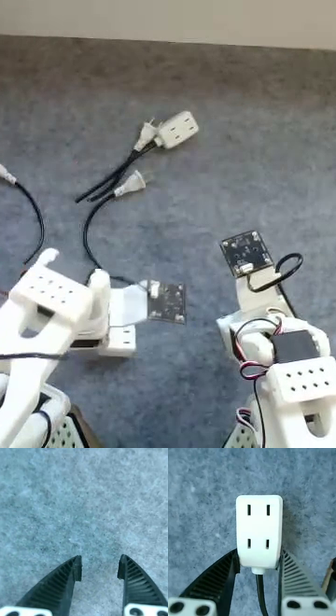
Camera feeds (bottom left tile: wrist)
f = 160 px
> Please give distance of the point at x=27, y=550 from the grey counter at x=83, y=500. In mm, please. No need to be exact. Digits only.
59
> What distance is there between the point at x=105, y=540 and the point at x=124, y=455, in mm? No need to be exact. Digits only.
69
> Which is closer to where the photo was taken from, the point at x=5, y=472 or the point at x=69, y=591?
point at x=69, y=591
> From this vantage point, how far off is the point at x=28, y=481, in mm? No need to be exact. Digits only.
124
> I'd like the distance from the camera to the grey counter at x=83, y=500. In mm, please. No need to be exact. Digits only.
125
